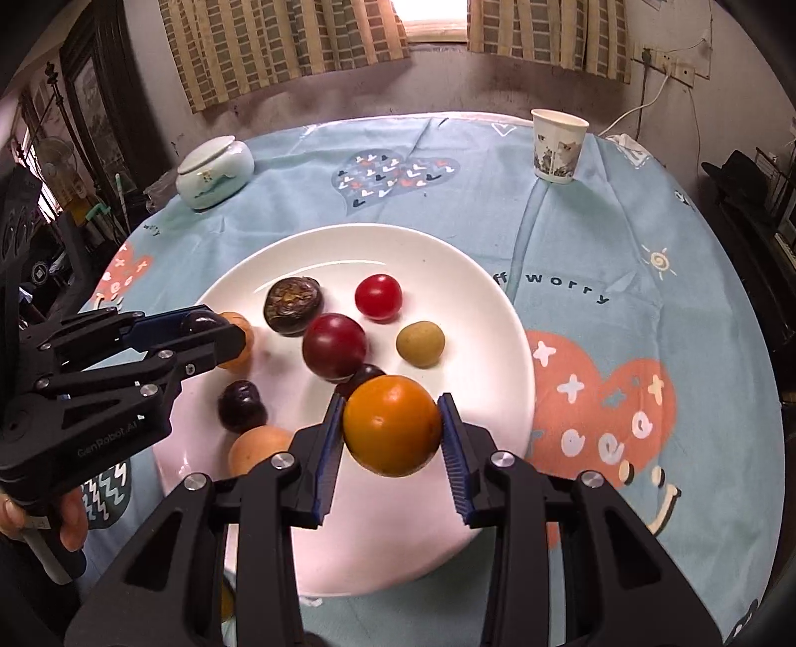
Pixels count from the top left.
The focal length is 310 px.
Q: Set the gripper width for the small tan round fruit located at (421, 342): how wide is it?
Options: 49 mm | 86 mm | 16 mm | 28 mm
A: 28 mm
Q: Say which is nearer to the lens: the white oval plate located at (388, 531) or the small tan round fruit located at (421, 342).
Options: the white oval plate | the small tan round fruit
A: the white oval plate
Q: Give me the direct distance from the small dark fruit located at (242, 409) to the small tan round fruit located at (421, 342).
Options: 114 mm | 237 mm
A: 114 mm
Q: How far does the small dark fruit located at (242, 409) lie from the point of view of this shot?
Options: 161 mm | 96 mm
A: 161 mm
